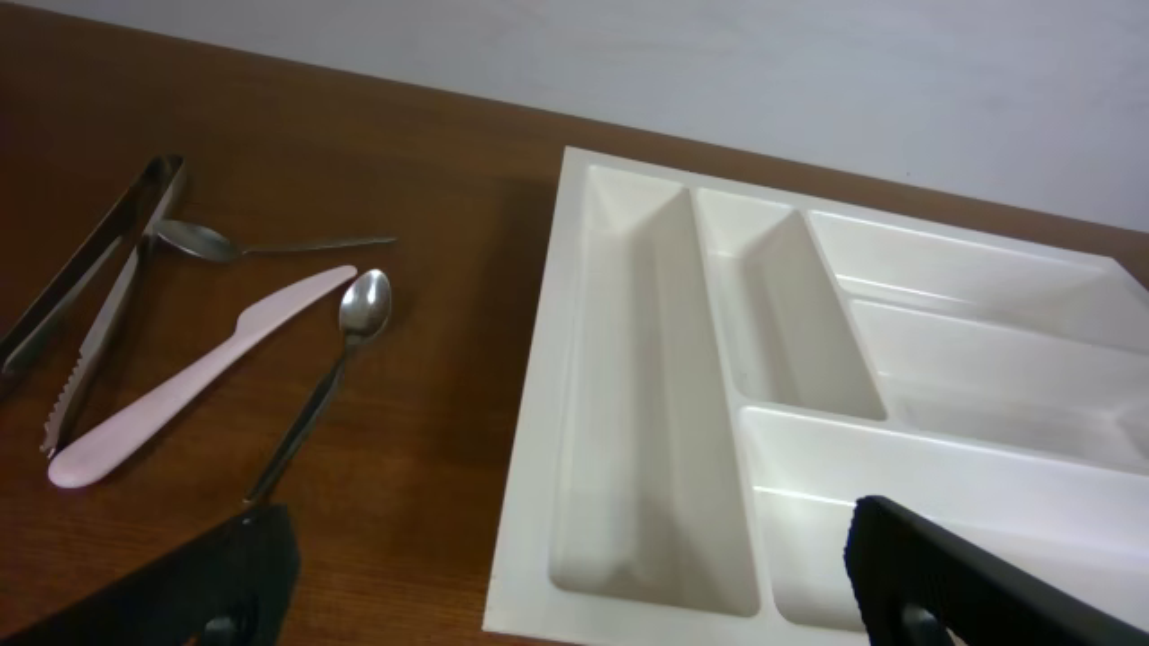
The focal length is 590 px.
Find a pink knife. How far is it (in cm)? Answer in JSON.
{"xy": [101, 449], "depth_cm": 23.2}
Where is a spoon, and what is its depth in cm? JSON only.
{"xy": [365, 307], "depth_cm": 30.7}
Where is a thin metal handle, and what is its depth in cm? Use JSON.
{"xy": [297, 433], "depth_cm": 26.1}
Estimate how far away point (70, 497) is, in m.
0.222
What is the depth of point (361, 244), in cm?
37.1
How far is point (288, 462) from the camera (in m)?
0.250
